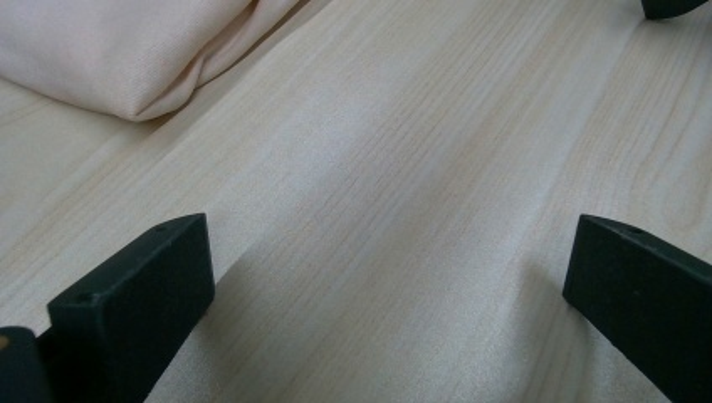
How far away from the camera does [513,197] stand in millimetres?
110

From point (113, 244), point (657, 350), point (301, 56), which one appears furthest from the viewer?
point (301, 56)

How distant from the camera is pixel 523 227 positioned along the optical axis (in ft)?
0.347

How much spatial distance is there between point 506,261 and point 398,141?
49mm

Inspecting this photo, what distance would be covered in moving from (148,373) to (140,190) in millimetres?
66

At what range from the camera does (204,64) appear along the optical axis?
5.13 inches

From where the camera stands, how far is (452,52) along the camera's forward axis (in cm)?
13.9

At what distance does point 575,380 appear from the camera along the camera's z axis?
8.7 cm

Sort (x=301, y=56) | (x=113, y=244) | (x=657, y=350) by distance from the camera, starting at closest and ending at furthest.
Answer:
1. (x=657, y=350)
2. (x=113, y=244)
3. (x=301, y=56)

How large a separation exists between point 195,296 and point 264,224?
3.3 centimetres

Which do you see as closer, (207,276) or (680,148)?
(207,276)

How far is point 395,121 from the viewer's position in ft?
0.405

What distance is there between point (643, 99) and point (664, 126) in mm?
12

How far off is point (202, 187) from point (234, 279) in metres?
0.032

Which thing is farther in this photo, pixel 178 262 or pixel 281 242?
pixel 281 242

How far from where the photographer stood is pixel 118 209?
10.9 centimetres

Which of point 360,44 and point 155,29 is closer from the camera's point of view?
point 155,29

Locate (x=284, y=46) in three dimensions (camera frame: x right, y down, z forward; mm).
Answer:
(-28, -60, 140)

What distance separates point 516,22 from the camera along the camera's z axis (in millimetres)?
146

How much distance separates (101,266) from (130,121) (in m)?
0.080

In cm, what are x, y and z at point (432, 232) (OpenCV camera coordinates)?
(2.2, 0.9, 10.5)

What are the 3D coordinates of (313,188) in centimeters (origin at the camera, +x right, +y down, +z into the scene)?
(-1.3, -0.4, 11.2)

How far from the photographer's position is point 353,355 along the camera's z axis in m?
0.090
